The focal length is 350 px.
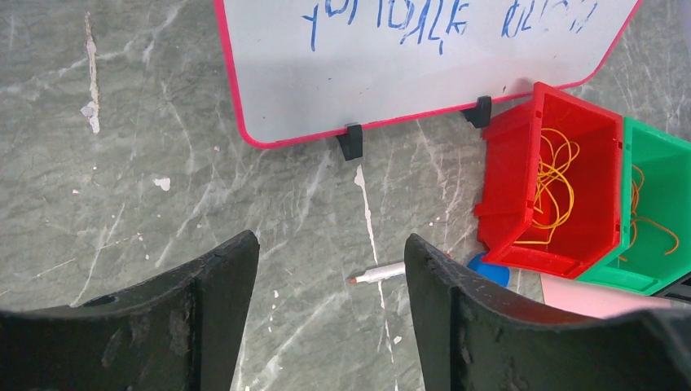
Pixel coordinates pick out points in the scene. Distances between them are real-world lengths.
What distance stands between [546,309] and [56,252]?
0.33 metres

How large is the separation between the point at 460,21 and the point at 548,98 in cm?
12.7

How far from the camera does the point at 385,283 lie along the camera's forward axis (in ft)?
1.14

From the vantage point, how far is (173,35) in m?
0.31

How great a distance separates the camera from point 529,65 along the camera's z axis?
0.36 m

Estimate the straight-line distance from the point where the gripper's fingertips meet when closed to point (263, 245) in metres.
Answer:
0.18

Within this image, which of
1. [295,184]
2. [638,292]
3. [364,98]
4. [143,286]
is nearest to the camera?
[143,286]

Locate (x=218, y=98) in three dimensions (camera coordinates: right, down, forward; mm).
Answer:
(-115, -90, 320)

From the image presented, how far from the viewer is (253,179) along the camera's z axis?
32.1 cm

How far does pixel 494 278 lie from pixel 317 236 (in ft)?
0.63

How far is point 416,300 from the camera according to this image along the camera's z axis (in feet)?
0.40

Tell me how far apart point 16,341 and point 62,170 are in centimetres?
29.7

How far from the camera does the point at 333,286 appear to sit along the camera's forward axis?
33.2 centimetres

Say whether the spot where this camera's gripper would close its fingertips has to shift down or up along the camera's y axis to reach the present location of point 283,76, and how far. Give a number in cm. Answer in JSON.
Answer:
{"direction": "up", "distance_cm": 10.8}

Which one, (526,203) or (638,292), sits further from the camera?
(638,292)

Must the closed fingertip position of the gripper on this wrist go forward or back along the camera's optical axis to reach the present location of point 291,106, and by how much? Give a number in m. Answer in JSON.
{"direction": "forward", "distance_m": 0.135}

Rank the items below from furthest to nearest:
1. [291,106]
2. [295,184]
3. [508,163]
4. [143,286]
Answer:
[508,163]
[295,184]
[291,106]
[143,286]

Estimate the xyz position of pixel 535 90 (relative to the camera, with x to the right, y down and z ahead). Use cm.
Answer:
(18.5, -10.4, 33.8)

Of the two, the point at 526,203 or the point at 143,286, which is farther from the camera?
the point at 526,203

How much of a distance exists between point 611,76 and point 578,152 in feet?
0.61

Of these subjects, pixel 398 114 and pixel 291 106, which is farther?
pixel 398 114

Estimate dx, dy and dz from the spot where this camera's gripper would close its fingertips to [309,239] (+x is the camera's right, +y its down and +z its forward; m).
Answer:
(-0.027, 0.022, 0.181)

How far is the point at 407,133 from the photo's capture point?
0.38 metres

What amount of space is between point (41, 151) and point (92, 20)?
118 millimetres

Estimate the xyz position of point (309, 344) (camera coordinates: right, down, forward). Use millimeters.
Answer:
(-32, 134, 318)

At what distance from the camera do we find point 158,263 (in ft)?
0.95

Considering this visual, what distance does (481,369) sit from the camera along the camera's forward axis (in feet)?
0.22
